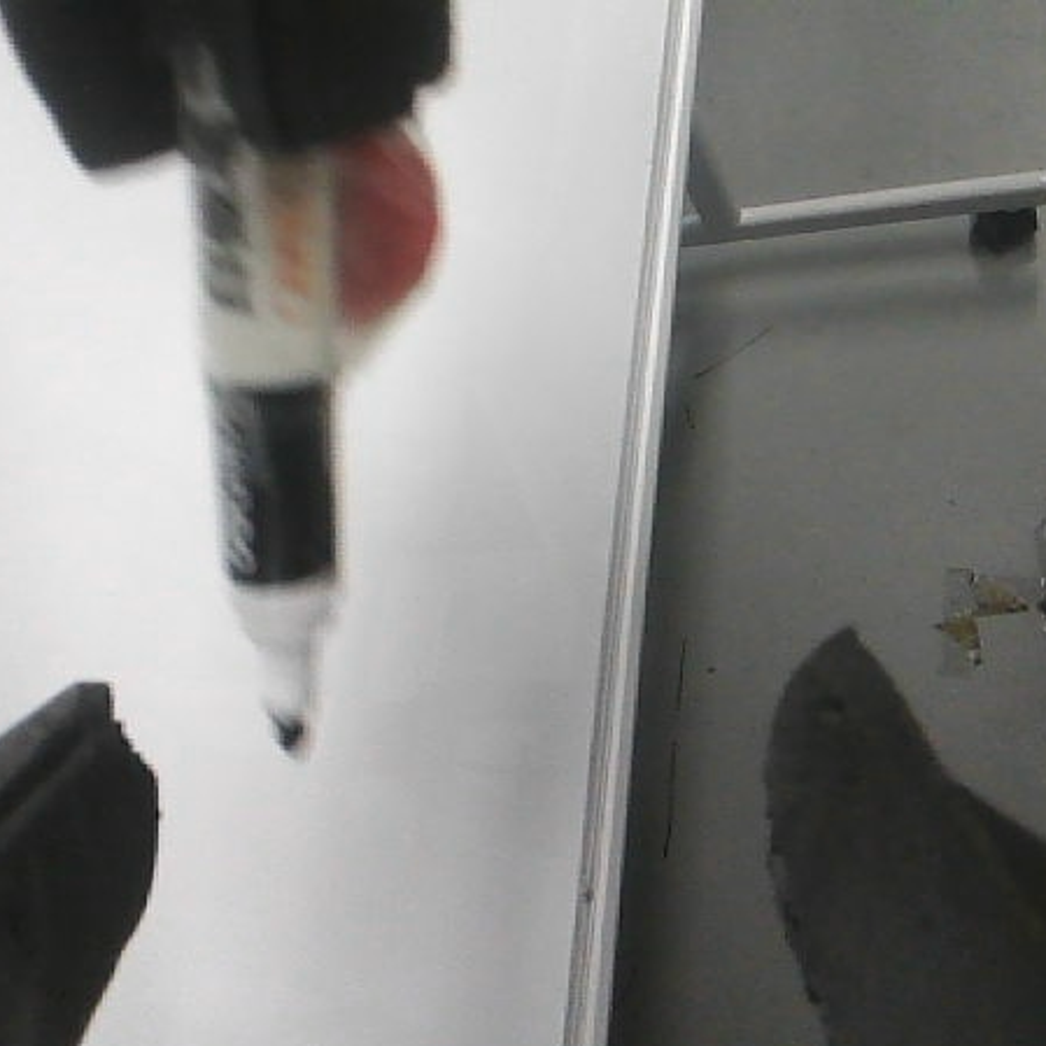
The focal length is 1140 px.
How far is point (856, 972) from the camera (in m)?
0.095
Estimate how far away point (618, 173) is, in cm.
46.5
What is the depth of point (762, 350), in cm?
124.5
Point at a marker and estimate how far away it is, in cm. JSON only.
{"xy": [266, 220], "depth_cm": 11.8}
